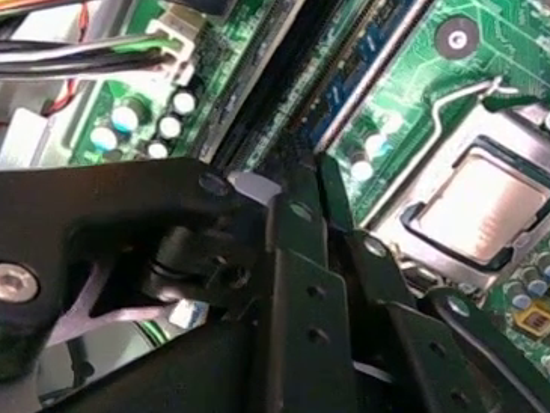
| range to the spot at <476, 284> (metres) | 0.201 |
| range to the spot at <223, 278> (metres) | 0.115 |
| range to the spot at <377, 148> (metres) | 0.176 |
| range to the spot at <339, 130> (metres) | 0.175 |
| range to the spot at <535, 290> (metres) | 0.198 |
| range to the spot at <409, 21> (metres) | 0.158 |
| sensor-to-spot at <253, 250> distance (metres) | 0.118 |
